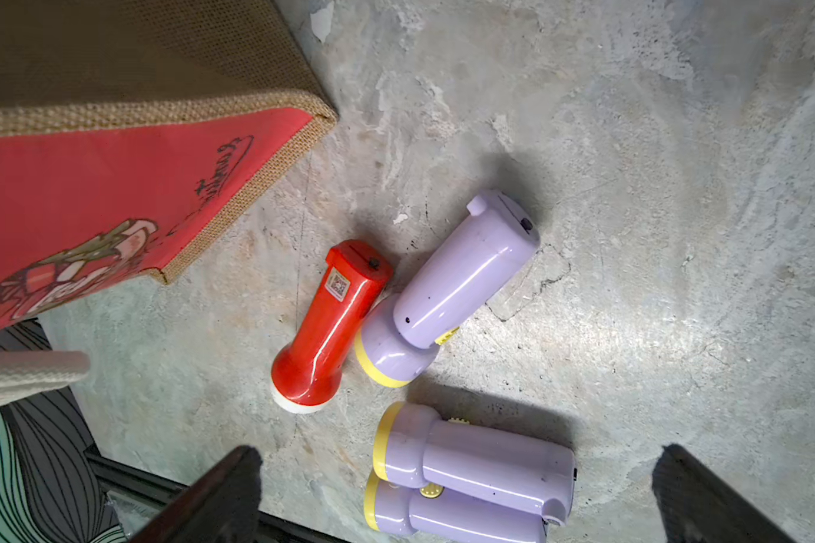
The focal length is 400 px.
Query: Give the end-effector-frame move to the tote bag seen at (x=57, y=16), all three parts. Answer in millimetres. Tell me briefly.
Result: 148 mm left, 92 mm up and 104 mm forward, gripper frame.
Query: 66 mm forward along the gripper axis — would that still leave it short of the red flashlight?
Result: Yes
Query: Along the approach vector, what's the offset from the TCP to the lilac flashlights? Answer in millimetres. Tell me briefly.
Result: Still 106 mm.
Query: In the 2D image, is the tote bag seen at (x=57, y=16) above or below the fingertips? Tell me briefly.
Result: In the 2D image, the tote bag seen at (x=57, y=16) is above the fingertips.
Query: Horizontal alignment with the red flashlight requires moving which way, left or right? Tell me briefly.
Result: Left, I think.
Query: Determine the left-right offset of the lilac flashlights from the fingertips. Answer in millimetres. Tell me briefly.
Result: Something like 5 mm right.
